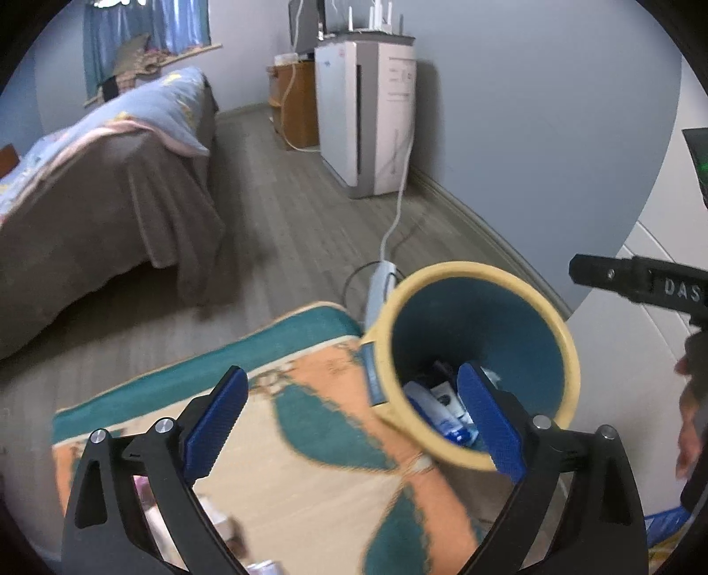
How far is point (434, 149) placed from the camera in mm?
827

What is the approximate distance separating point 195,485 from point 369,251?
0.682 meters

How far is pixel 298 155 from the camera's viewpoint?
4.137 ft

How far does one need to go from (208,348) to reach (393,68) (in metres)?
0.930

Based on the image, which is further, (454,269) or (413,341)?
(413,341)

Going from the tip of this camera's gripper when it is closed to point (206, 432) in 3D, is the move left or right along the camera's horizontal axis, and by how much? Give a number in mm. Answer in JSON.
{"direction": "left", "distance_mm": 48}

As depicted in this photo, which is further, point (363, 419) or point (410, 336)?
point (410, 336)

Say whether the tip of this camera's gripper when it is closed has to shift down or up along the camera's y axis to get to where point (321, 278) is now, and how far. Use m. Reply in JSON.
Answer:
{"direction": "up", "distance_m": 0.070}

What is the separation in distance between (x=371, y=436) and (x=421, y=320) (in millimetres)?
185

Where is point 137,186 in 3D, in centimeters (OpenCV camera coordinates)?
(-44.5, -21.6, 39.5)

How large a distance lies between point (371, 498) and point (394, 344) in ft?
0.585

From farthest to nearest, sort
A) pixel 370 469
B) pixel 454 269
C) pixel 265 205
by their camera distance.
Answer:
pixel 265 205, pixel 454 269, pixel 370 469

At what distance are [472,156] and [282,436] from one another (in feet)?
2.689

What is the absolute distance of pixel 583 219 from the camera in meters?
0.422

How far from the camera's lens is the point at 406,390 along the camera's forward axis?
389mm

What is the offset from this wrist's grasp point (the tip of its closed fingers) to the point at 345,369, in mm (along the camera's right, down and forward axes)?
(-9, 46, 149)

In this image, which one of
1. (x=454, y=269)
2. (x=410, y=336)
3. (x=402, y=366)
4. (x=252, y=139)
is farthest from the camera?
(x=252, y=139)

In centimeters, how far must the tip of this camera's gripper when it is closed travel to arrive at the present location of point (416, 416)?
12.6

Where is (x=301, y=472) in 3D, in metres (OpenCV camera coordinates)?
(-0.050, 0.168, 0.211)

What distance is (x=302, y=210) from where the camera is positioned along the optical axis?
902 mm

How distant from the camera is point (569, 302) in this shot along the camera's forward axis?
523 millimetres

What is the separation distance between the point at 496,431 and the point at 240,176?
1340mm

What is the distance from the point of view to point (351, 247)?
0.774 m

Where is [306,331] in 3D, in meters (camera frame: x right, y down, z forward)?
(-0.055, 0.044, 0.307)

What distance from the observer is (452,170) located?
0.789m

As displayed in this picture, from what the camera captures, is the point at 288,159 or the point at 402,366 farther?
the point at 288,159

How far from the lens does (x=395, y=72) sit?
62.9cm
